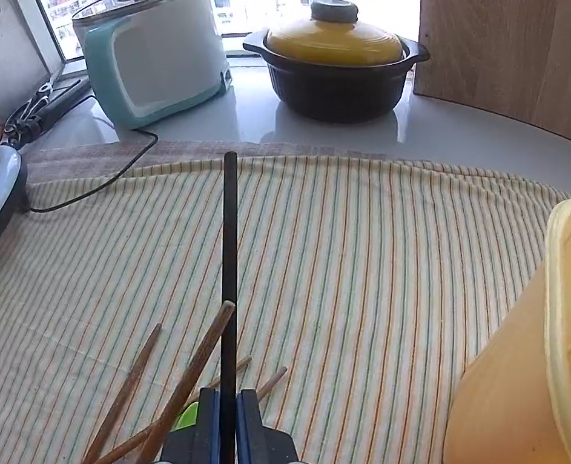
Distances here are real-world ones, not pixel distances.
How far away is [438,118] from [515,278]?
0.741ft

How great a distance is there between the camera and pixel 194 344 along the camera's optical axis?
22.5 centimetres

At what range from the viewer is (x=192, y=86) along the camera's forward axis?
0.40 metres

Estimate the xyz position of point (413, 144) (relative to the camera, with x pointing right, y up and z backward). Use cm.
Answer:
(13.5, 9.4, -36.7)

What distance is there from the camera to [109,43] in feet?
1.00

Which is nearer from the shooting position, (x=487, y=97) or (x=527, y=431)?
(x=527, y=431)

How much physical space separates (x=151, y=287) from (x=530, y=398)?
0.793 feet

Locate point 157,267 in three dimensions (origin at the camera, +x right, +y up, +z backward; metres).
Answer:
(-0.096, -0.025, -0.267)

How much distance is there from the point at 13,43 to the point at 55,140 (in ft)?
0.86

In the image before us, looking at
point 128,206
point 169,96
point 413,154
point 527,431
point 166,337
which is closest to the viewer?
point 527,431

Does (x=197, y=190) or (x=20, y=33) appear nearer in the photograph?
(x=197, y=190)

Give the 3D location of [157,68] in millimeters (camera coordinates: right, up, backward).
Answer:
(-128, 182, -360)

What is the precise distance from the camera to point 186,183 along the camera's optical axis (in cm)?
32.6

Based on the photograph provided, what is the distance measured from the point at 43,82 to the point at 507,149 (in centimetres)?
73.3

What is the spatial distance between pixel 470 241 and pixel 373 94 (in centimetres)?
17.3

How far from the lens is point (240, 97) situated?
440 millimetres

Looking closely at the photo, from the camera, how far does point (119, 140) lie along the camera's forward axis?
39.7 cm

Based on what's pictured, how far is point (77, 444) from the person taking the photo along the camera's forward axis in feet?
0.58

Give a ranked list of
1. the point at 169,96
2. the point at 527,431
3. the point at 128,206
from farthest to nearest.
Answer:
the point at 169,96, the point at 128,206, the point at 527,431

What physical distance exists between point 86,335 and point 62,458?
0.299ft

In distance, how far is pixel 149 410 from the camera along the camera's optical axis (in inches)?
7.70

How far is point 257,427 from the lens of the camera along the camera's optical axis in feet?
0.30

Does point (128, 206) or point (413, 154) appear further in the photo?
point (413, 154)
